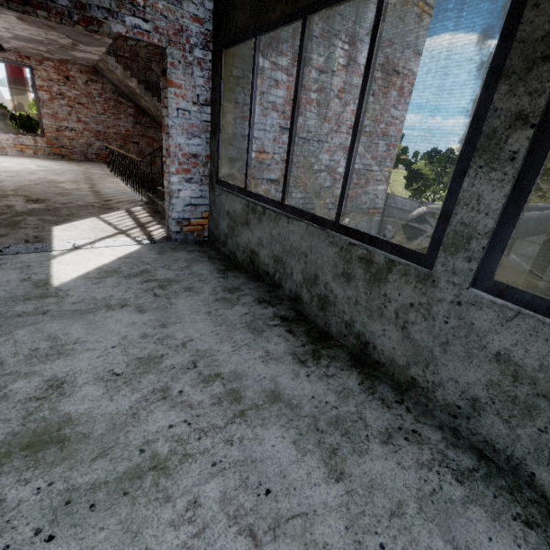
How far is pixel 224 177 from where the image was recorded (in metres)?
4.05

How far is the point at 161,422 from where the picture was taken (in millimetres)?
1500

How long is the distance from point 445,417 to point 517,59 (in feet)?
5.95

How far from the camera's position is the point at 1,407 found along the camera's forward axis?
1484 millimetres

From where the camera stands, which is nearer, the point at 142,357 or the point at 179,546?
the point at 179,546

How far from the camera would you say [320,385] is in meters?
1.85

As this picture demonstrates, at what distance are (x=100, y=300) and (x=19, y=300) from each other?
58 cm

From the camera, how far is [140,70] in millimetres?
11194

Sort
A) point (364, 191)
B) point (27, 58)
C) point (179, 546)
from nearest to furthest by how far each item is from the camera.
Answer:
point (179, 546) < point (364, 191) < point (27, 58)

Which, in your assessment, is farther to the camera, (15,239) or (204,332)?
(15,239)

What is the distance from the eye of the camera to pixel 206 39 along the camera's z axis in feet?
10.8

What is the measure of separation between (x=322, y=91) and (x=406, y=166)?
28.9m

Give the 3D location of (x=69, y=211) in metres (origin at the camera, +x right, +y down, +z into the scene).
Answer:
(-3.34, -1.03, 4.74)

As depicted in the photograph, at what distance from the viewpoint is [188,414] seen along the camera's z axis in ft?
5.12

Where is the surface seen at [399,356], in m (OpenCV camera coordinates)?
(0.82, 0.54, 1.88)

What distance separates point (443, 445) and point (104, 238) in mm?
4090

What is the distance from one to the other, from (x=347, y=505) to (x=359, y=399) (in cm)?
62

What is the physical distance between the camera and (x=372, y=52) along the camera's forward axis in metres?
1.73

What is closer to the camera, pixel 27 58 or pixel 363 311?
pixel 363 311

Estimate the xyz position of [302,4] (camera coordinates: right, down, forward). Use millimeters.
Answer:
(204, -2022, 2123)

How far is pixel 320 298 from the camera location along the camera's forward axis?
243 cm

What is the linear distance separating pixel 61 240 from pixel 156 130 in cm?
1071

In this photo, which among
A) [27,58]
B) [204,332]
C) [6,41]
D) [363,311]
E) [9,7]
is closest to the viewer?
[363,311]
